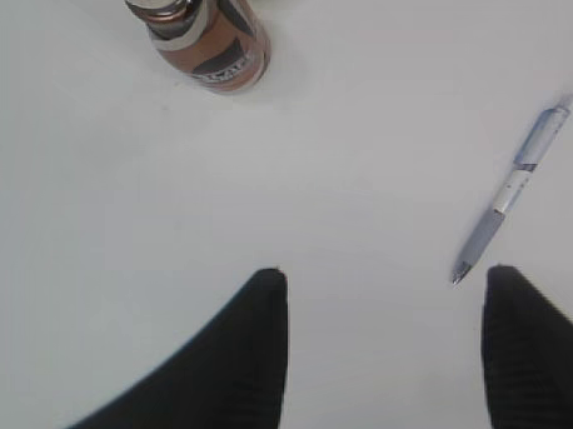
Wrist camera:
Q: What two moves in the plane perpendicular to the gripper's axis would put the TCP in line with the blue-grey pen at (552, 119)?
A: right: 4.5 inches, down: 2.2 inches
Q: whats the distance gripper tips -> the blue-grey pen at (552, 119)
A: ~12.5 inches
